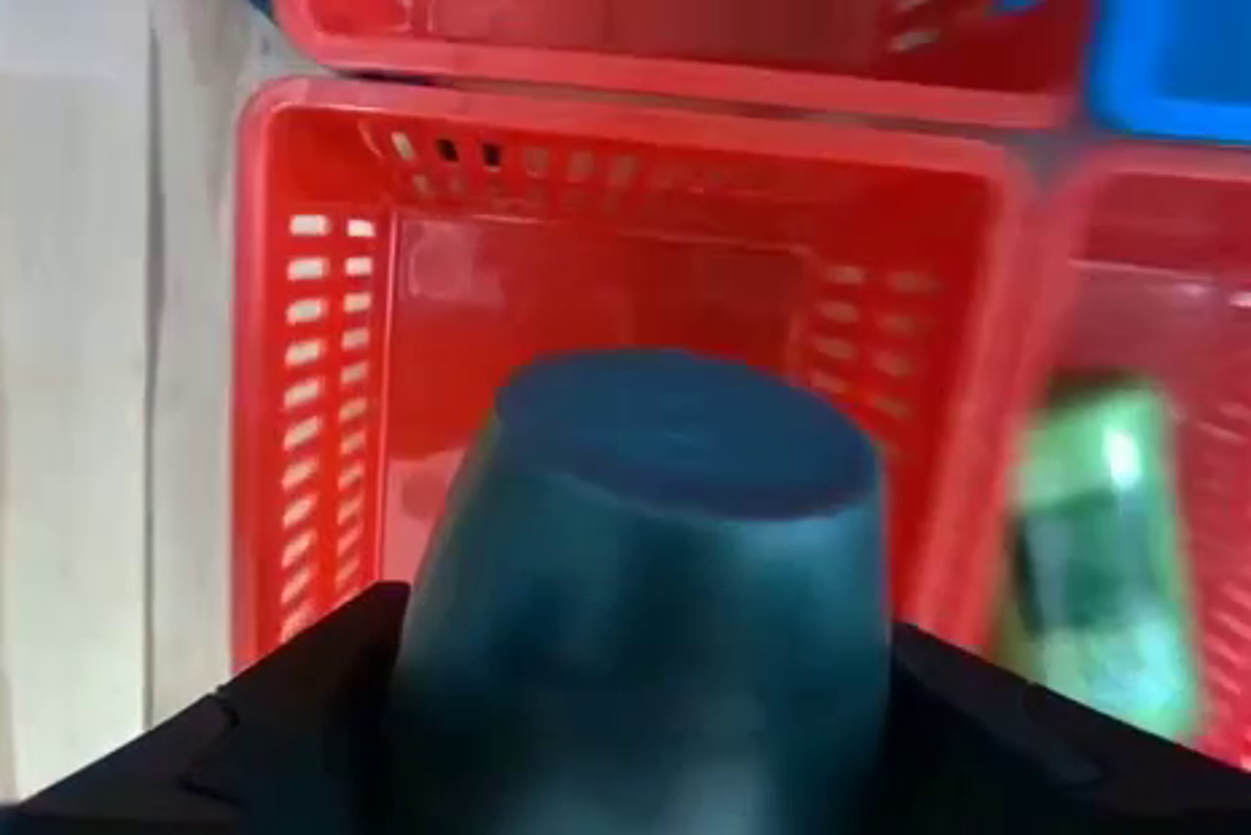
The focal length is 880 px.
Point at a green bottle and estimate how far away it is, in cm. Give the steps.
Location: (1096, 634)
Endpoints: (1012, 571), (1183, 555)
Size in the image = √((1183 - 1012)² + (571 - 555)²) = 172 px
Physical size ≈ 3.3 cm
Distance from the camera = focal length × physical size / size in the image = 880 × 3.3 / 172 = 16.9 cm
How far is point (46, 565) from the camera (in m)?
0.202
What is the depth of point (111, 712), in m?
0.212
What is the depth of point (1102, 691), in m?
0.174
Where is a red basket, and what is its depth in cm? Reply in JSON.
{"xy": [970, 63], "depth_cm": 13.8}
